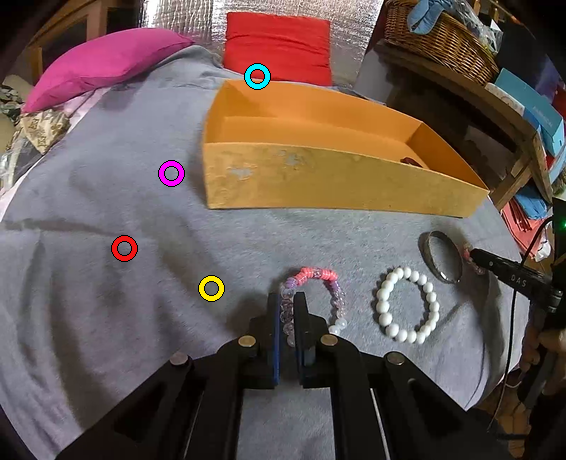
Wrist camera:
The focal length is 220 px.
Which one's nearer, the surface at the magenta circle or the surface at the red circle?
the surface at the red circle
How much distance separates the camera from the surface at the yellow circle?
about 134mm
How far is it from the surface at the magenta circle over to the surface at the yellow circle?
about 135mm
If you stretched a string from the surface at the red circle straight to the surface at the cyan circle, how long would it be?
about 678mm
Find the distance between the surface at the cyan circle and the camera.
about 544mm
